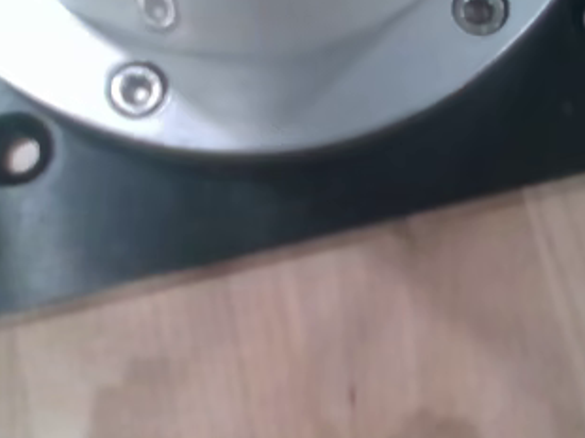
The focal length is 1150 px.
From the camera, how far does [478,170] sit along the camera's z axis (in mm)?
186

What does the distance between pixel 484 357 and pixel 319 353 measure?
0.027 meters

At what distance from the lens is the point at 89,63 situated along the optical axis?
7.08 inches

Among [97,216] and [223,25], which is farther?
[97,216]

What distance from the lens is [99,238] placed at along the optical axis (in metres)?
0.188

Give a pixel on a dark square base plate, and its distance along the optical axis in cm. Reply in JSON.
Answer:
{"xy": [338, 182], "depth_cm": 18.7}

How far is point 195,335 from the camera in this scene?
189 mm

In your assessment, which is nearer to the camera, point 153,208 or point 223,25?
point 223,25

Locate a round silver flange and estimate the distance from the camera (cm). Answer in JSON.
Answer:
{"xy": [244, 40], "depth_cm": 17.2}

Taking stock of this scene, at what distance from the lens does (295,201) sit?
0.187 meters

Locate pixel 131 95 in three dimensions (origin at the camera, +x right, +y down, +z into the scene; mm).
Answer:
(-25, -19, 179)

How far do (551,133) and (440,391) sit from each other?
0.046 m

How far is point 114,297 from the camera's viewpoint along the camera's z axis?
0.191 m

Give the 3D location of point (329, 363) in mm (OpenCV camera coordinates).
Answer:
(6, 23, 188)

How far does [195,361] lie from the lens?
0.620 feet

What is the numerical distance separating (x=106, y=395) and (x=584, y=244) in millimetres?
81

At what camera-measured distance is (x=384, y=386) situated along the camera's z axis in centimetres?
18.7
